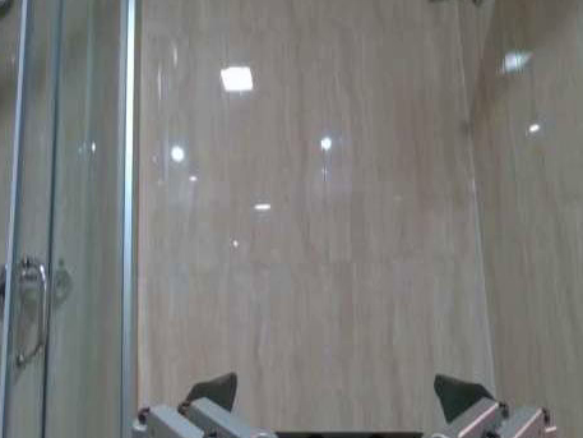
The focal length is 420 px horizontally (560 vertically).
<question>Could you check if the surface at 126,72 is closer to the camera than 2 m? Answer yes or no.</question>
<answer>Yes.</answer>
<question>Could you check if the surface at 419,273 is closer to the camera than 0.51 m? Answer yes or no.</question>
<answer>No.</answer>
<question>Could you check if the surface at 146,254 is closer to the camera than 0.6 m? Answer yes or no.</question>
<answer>No.</answer>
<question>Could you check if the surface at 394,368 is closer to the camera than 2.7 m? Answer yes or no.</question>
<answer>Yes.</answer>
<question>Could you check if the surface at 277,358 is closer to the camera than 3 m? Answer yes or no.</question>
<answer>Yes.</answer>
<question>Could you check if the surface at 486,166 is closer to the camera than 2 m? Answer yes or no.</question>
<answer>Yes.</answer>
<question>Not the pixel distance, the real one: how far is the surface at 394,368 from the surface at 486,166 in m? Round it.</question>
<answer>Approx. 0.5 m.</answer>
